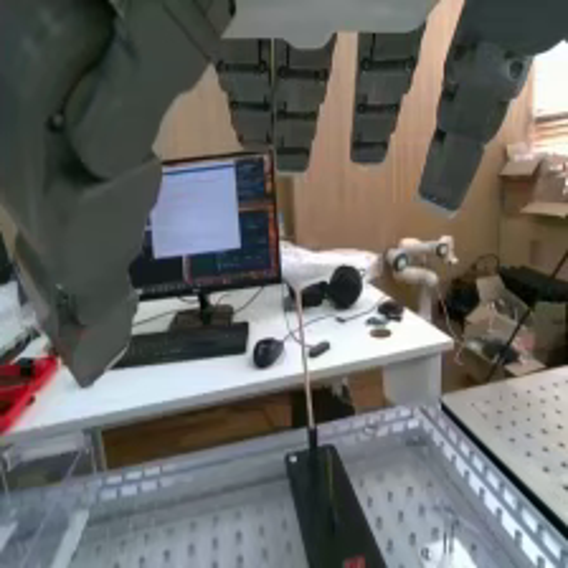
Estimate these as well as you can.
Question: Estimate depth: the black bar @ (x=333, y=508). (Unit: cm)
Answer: 37.1 cm

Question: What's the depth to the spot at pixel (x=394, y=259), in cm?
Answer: 260.0 cm

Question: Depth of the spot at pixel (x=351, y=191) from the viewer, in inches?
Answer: 103.4 in

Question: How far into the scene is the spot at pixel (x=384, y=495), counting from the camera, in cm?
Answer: 39.0 cm

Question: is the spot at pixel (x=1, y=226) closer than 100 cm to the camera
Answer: no

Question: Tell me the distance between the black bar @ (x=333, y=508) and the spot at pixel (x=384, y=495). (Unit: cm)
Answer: 6.3 cm

